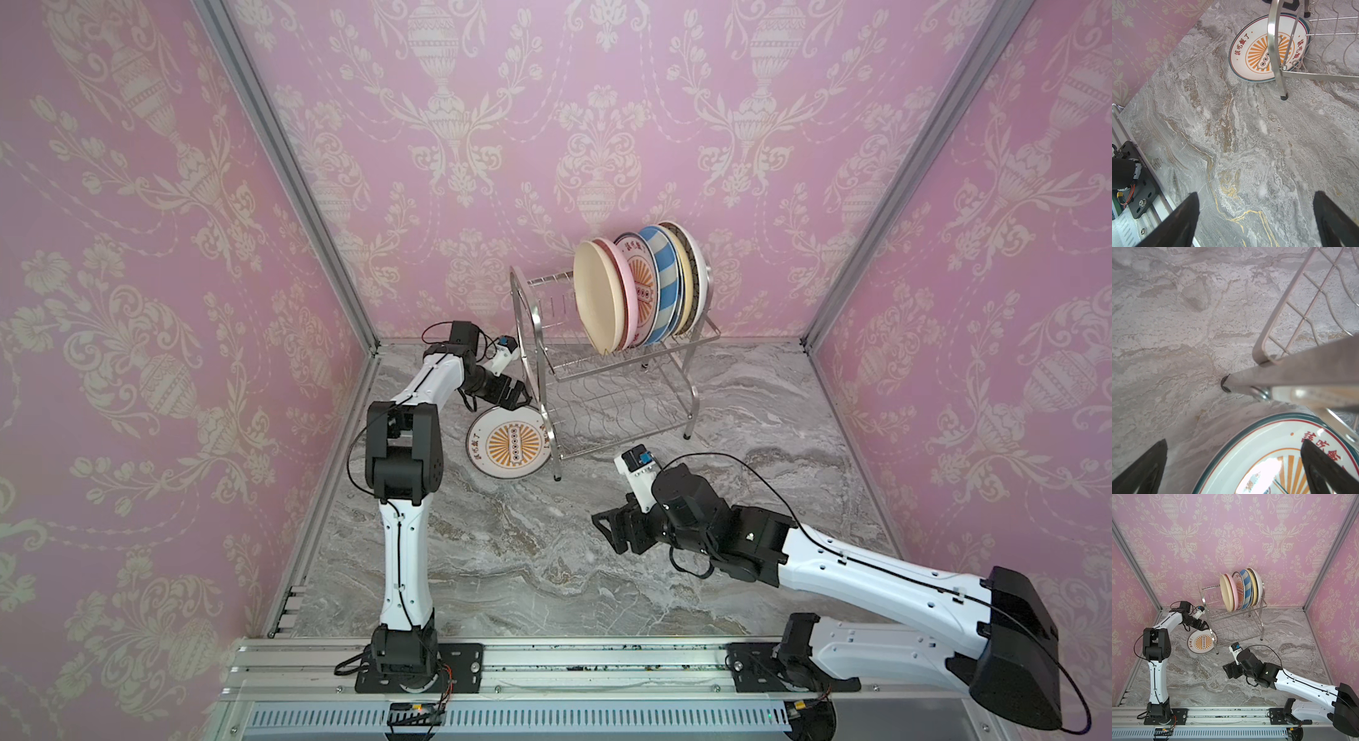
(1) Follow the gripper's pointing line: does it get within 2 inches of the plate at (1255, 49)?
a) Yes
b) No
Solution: b) No
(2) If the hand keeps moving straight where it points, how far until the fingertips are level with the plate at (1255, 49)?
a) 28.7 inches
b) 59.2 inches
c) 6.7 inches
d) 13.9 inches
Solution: d) 13.9 inches
